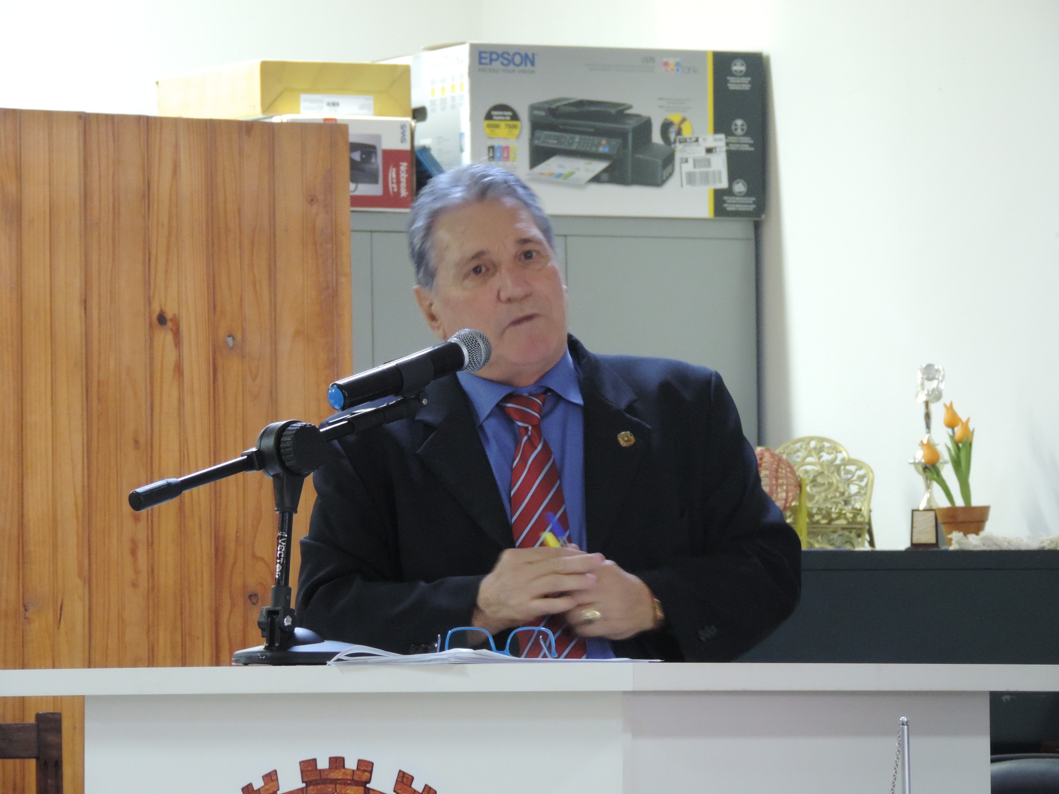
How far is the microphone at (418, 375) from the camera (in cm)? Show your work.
Edge pixels: (332, 406), (490, 341)
Actual span across the view ≈ 20.0 cm
Apparent span = √((490 - 332)² + (406 - 341)²) = 171 px
Focal length ≈ 7610 px
Depth = focal length · actual span / apparent span = 7610 · 20.0 / 171 = 890.1 cm
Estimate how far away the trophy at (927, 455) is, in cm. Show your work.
Edge pixels: (927, 364), (926, 547)
Actual span across the view ≈ 29.7 cm
Apparent span = √((927 - 926)² + (547 - 364)²) = 183 px
Depth = focal length · actual span / apparent span = 7610 · 29.7 / 183 = 1235.1 cm
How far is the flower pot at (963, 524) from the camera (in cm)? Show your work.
Edge pixels: (934, 510), (989, 510)
Actual span across the view ≈ 8.9 cm
Apparent span = 989 - 934 = 55 px
Depth = focal length · actual span / apparent span = 7610 · 8.9 / 55 = 1231.4 cm
